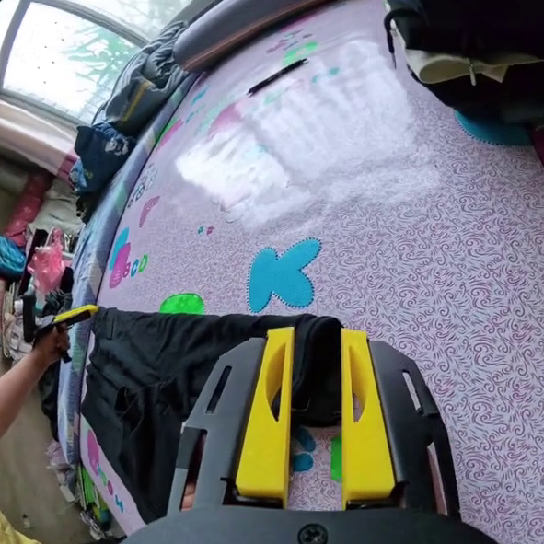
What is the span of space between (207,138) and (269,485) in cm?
69.2

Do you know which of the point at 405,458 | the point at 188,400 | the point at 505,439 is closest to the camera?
the point at 405,458

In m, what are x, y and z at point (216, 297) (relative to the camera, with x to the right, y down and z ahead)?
(-0.075, 0.033, 0.351)

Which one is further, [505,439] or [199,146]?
[199,146]

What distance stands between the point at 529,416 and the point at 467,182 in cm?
20.5

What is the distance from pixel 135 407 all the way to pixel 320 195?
1.329ft

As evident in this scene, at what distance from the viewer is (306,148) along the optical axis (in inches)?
13.94

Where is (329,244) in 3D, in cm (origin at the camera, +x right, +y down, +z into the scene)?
(5.8, -3.0, 26.7)

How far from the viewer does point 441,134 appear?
23.2cm

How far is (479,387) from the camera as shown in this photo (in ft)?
0.430

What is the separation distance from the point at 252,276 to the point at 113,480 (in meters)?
0.588

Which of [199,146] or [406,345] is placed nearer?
[406,345]

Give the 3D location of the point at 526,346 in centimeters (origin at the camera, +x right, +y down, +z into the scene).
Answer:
(17.7, 4.1, 12.0)

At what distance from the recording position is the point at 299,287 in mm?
269

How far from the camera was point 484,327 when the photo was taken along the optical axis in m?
0.145

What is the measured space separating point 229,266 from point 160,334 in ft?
0.555

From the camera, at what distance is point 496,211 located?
0.169 meters

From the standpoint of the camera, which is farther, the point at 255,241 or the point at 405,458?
the point at 255,241

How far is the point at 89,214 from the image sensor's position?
1.208 meters

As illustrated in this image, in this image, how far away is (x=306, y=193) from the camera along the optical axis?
31.7 centimetres

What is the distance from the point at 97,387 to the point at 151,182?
607 millimetres

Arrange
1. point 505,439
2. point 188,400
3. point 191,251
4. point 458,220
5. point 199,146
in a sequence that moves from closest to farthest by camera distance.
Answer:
point 505,439 → point 458,220 → point 188,400 → point 191,251 → point 199,146

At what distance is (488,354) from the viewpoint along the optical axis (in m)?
0.136
